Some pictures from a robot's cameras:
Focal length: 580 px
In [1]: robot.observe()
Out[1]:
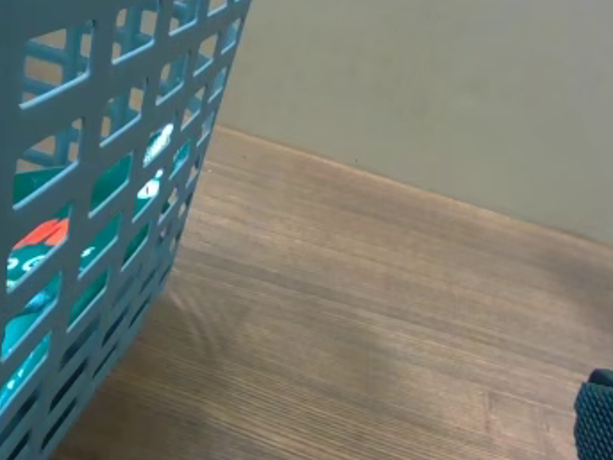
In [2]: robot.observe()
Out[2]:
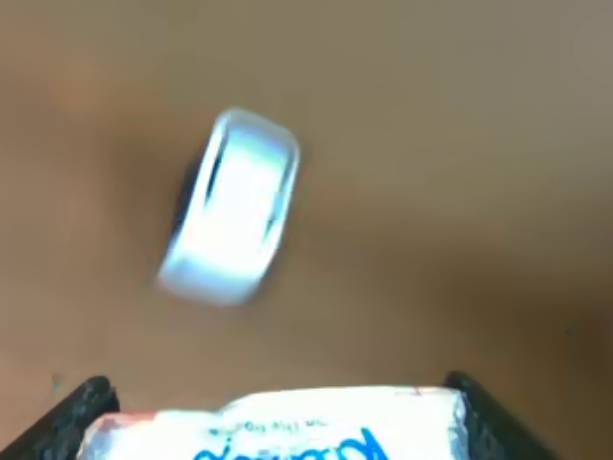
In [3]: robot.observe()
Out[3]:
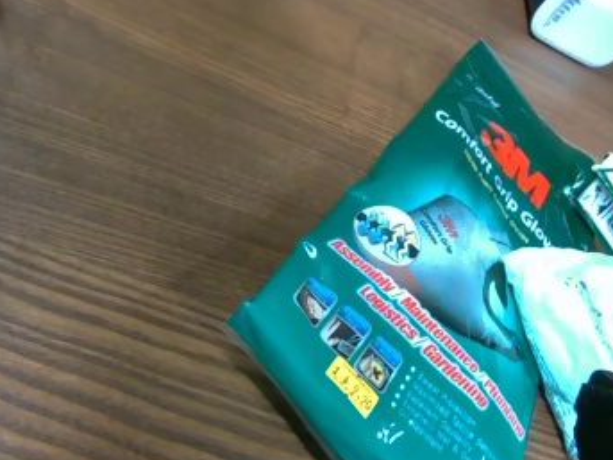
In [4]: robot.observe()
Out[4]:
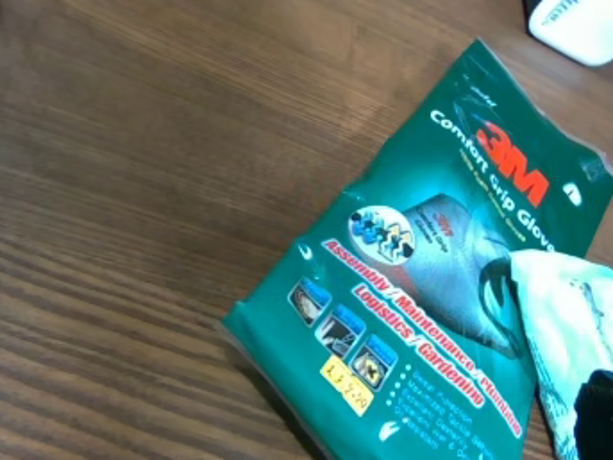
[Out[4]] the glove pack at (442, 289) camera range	0.262 m.
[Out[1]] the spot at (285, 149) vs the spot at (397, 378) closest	The spot at (397, 378).
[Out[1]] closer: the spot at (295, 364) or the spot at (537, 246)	The spot at (295, 364).
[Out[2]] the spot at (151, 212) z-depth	0.560 m.
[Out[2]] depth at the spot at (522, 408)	0.768 m.
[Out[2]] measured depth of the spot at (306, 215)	0.688 m.
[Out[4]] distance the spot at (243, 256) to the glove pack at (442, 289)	0.089 m.
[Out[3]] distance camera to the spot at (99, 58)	0.272 m.
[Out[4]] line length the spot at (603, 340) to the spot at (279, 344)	0.177 m.
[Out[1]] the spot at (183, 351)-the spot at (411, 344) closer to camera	The spot at (183, 351).
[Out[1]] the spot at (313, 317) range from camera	0.409 m.
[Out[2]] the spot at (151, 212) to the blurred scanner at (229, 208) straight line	0.091 m.
